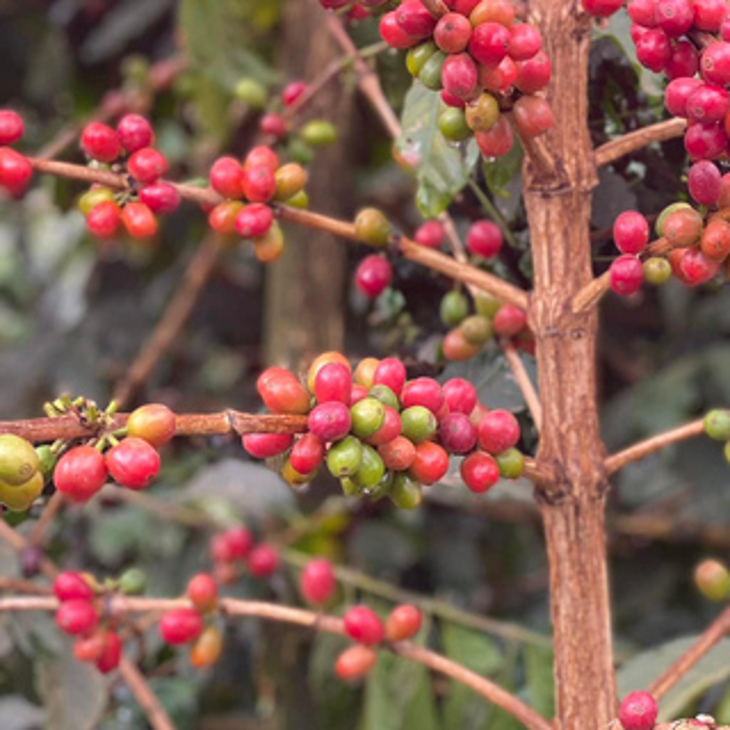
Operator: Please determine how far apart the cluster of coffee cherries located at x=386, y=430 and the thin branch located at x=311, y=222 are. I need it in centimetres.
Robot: 12.6
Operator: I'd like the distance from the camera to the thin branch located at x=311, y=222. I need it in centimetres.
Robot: 57.2
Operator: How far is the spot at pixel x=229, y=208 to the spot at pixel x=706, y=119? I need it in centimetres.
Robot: 17.8
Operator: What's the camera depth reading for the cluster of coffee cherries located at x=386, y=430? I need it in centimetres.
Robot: 47.2
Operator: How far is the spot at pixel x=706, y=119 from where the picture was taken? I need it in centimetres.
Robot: 48.9
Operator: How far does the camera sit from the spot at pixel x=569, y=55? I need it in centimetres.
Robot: 54.5
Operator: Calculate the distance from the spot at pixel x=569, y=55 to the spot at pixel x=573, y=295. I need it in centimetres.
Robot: 7.9
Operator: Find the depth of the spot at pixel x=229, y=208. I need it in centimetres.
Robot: 57.1
